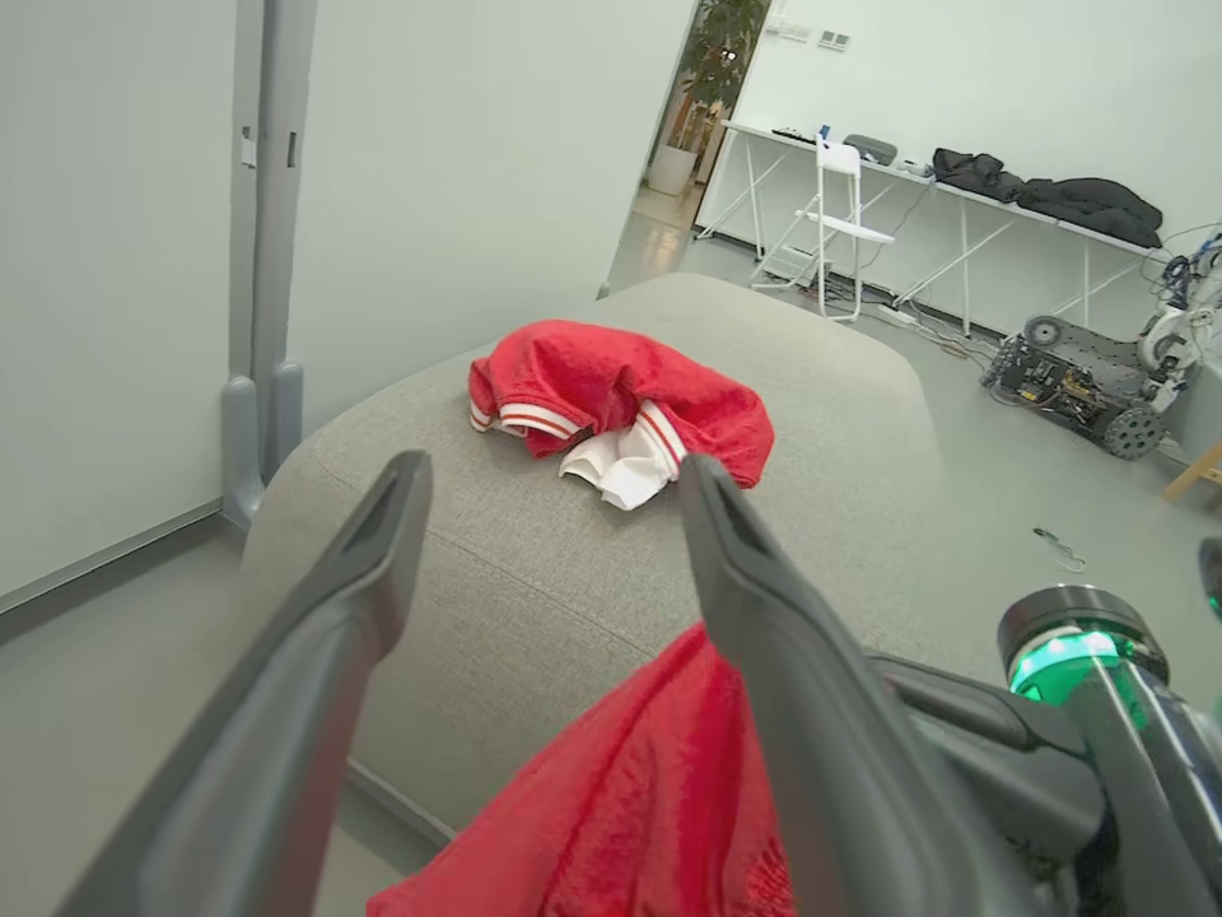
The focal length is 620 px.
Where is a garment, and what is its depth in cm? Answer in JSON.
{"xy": [573, 377], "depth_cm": 44.0}
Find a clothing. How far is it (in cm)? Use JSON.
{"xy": [1088, 201], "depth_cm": 280.2}
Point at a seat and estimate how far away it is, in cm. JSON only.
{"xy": [834, 157], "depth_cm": 293.1}
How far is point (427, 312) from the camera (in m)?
0.949
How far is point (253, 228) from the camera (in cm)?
62.9
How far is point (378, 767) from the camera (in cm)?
46.0
